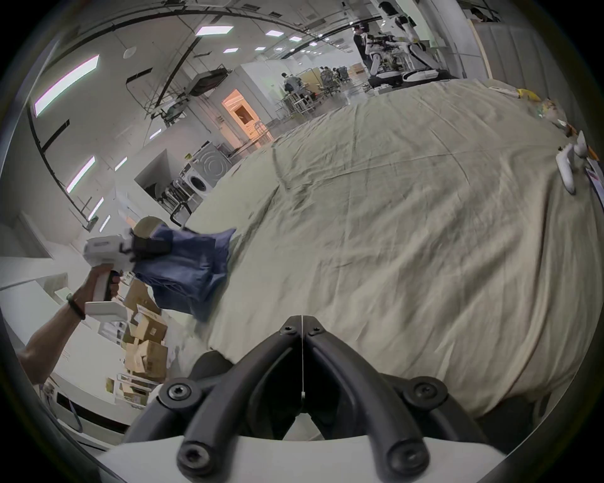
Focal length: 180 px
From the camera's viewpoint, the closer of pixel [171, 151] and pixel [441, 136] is pixel [441, 136].
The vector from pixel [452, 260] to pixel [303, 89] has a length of 661.7 centimetres.
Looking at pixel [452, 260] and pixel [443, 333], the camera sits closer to pixel [443, 333].
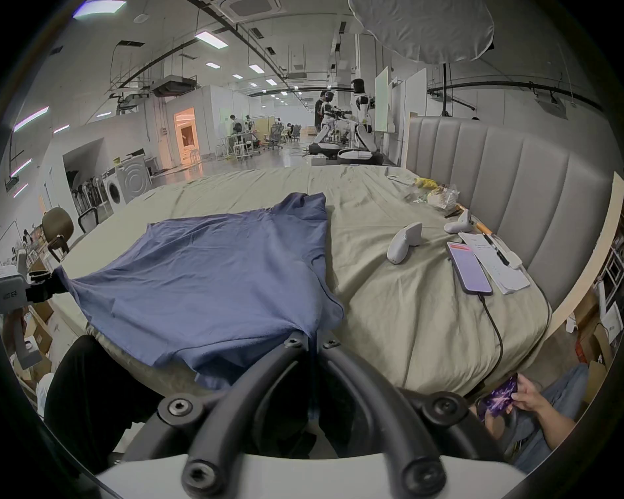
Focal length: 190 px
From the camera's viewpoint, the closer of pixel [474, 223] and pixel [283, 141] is pixel [474, 223].
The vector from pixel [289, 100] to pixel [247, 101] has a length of 163.6 centimetres.
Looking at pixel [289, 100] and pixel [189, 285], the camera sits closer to pixel [189, 285].
